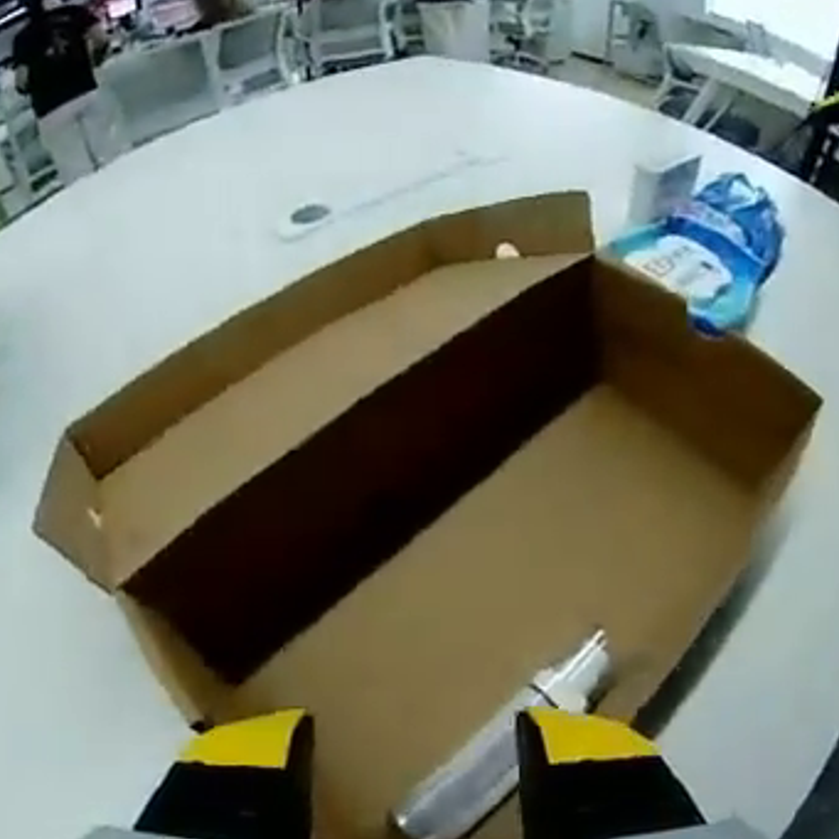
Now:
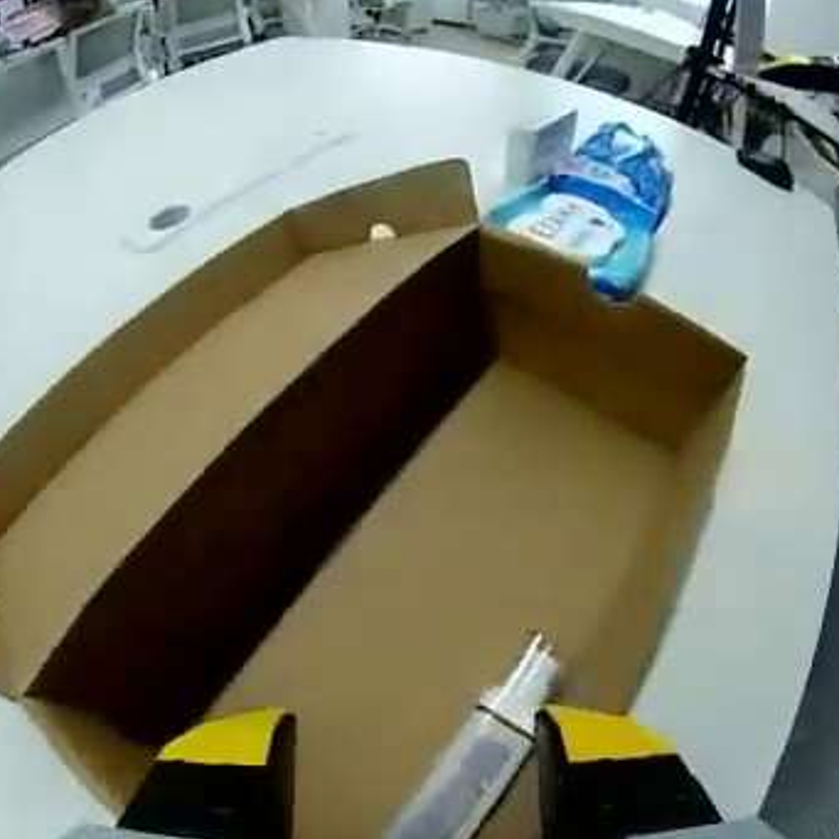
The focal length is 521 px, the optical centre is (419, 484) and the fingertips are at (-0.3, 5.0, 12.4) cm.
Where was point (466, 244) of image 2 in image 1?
[578, 270]
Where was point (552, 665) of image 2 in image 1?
[604, 660]
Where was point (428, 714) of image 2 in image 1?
[482, 685]
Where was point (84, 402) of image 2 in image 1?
[217, 361]
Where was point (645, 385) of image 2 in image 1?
[730, 418]
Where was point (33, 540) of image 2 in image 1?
[145, 473]
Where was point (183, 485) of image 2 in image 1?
[289, 445]
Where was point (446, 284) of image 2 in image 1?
[557, 304]
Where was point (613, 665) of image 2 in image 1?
[659, 668]
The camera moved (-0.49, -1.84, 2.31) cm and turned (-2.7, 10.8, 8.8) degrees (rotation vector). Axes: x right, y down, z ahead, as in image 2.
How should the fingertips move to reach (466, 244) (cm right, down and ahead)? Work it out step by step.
Same point in image 1: (578, 270)
Lens distortion: too large to triangulate
Depth ≈ 23.9 cm
Right of the camera ≈ 2.3 cm
Down from the camera ≈ -11.9 cm
Offset = (right, down, depth) − fingertips = (2.3, -11.9, 23.9) − (-0.3, 5.0, 12.4) = (2.6, -16.9, 11.5) cm
Is that point where the fingertips would close? no
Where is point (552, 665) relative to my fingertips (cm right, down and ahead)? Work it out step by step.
Same point in image 1: (604, 660)
Lens distortion: large, but it mostly cancels out here
With the camera's turn undone = (604, 660) rotated by (2.7, -10.8, -8.8) degrees = (519, 604)
Parallax in y = 604 − 665 = -61 px
Pixels from centre = 604 − 484 = 120 px
Depth = (focal length × move down − pixels from centre × move ahead) / parallax = (521 × (-1.84) − 120 × 2.31) / (-61) = (-958.64 − 277.2) / (-61) = -1235.84 / (-61) = 20.3 cm
Right of the camera ≈ 5.5 cm
Down from the camera ≈ 7.5 cm
Offset = (right, down, depth) − fingertips = (5.5, 7.5, 20.3) − (-0.3, 5.0, 12.4) = (5.8, 2.5, 7.9) cm
Is that point where the fingertips would close? no
